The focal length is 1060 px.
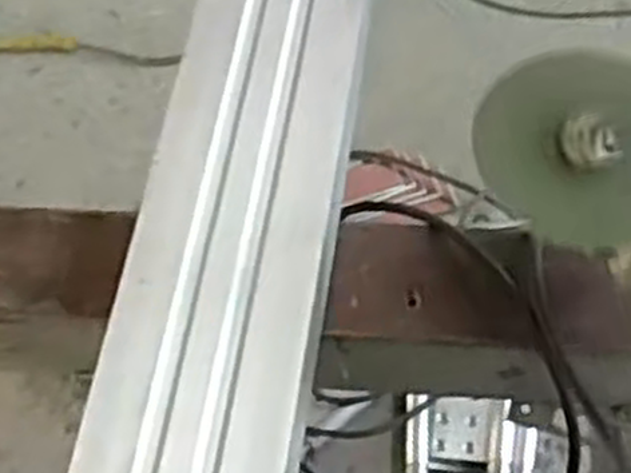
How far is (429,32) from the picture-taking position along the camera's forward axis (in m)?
1.37

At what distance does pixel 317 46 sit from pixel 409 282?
150mm

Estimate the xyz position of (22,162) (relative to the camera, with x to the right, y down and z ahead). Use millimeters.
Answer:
(-338, -86, 1213)

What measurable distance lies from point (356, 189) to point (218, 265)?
0.62 meters

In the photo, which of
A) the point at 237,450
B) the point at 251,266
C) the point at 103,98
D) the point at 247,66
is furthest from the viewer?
the point at 103,98

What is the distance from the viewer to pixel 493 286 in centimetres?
61.6

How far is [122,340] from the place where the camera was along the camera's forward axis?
529mm

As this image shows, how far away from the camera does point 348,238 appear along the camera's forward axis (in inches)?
25.19

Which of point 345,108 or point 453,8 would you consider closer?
point 345,108

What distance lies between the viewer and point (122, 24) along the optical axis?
1339 millimetres

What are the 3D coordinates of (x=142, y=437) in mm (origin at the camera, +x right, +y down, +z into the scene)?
(-82, 96, 502)

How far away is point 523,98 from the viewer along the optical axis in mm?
530

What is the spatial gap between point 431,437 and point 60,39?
68.2 centimetres

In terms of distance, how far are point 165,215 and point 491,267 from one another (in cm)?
19.1

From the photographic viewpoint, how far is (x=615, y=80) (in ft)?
1.69

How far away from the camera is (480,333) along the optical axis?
23.93 inches

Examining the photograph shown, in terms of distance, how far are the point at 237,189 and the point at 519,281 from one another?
0.17 meters

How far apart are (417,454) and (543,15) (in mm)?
606

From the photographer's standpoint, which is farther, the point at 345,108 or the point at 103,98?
the point at 103,98

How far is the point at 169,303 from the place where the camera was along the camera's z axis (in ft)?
1.77

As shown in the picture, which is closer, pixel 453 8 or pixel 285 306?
pixel 285 306

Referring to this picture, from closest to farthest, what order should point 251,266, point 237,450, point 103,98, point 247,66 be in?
point 237,450, point 251,266, point 247,66, point 103,98

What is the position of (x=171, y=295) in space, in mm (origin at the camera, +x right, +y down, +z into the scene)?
(-74, 31, 543)
